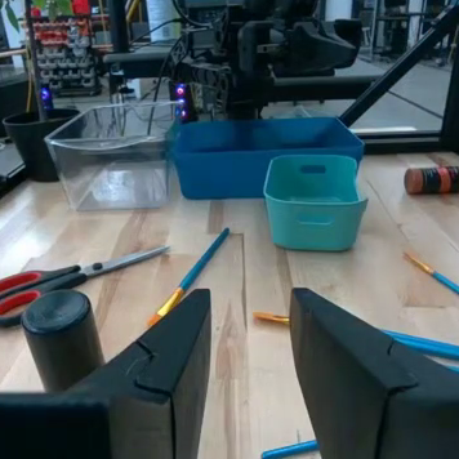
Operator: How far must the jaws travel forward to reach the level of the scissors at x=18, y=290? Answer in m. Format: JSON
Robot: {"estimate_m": 0.246}
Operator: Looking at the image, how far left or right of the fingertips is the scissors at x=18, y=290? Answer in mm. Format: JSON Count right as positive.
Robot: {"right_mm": -193}
